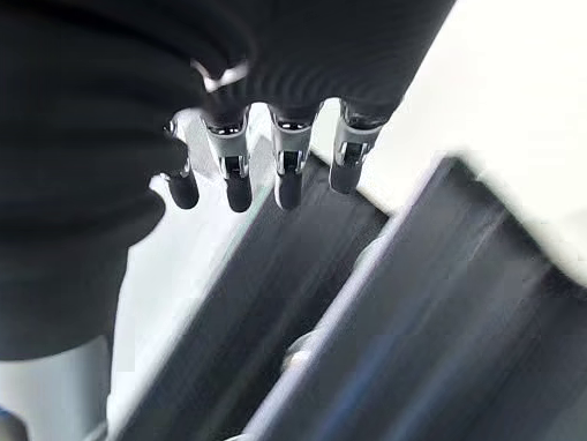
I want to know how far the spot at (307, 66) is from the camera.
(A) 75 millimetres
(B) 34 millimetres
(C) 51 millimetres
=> (A)
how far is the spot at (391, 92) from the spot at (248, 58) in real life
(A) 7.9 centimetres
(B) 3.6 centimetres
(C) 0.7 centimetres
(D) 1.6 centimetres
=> (B)
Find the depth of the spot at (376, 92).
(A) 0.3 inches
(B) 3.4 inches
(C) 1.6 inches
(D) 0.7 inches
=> (B)
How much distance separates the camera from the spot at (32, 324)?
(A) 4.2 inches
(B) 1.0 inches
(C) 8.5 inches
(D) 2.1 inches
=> (D)
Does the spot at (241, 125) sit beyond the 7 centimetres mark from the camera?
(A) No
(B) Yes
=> (B)
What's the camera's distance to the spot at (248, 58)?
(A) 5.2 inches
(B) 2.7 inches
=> (B)
